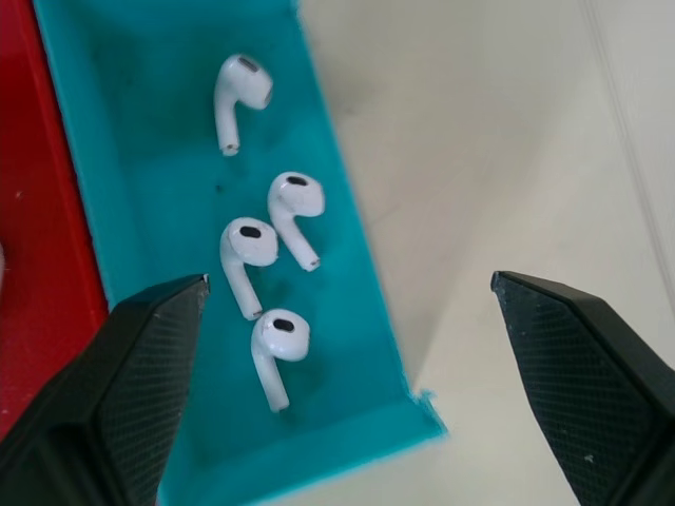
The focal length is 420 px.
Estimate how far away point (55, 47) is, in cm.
14.6
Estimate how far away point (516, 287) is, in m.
0.09
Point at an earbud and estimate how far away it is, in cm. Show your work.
Location: (245, 83)
Endpoints: (216, 129), (257, 64)
Apparent size = sqrt((257 - 216)^2 + (129 - 64)^2) = 77 px
Real size: about 3.4 cm
Depth = focal length * real size / apparent size = 420 * 3.4 / 77 = 18.5 cm
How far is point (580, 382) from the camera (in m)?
0.07
